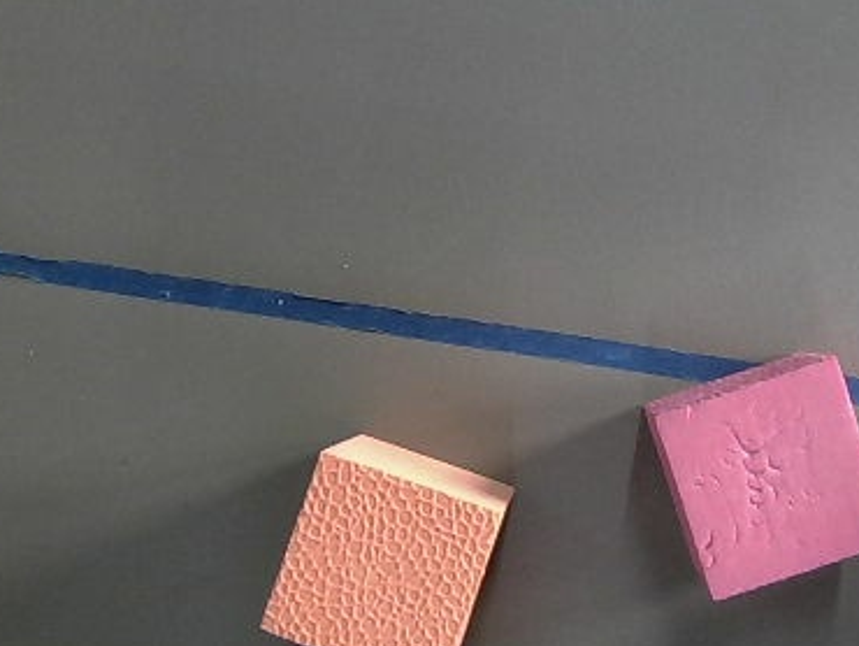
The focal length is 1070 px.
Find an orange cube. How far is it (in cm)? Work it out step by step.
Pixel: (398, 526)
Endpoints: (295, 526), (476, 590)
Size in pixels = sqrt((476 - 295)^2 + (590 - 526)^2) = 192 px
Actual size ≈ 6.0 cm
Depth = focal length * actual size / size in pixels = 1070 * 6.0 / 192 = 33.4 cm
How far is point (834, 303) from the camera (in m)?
0.390
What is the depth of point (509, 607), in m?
0.393
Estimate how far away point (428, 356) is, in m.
0.393
